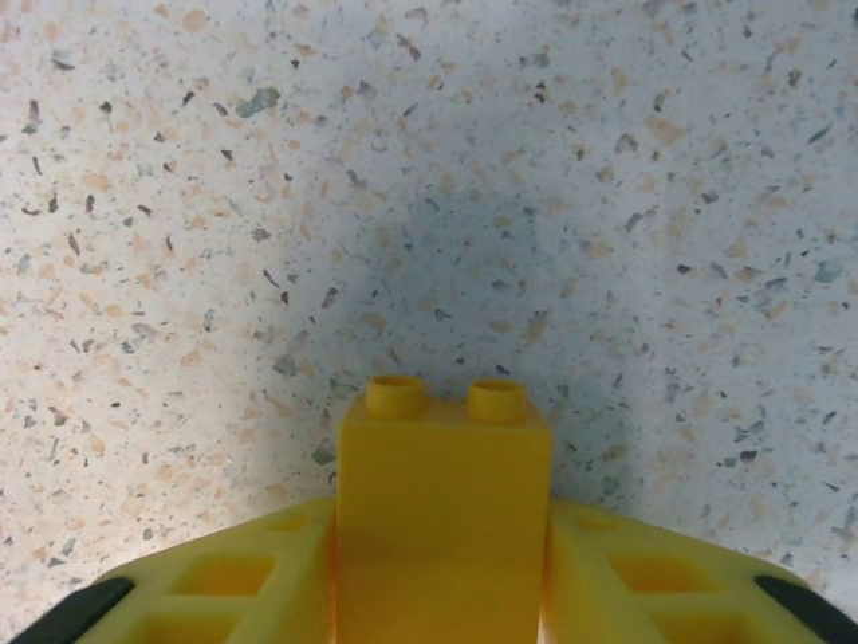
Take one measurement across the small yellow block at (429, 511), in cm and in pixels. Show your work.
True size ≈ 3.1 cm
Endpoints: (337, 508), (547, 515)
Size in the image = √((547 − 337)² + (515 − 508)²) = 210 px
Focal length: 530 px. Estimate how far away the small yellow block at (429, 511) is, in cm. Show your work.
Distance = focal length × true size / size in the image = 530 × 3.1 / 210 = 7.8 cm
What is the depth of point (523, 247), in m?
0.088
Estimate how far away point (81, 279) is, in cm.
9.1
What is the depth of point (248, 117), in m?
0.087
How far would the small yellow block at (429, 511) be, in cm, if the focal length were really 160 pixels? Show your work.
Distance = focal length × true size / size in the image = 160 × 3.1 / 210 = 2.4 cm
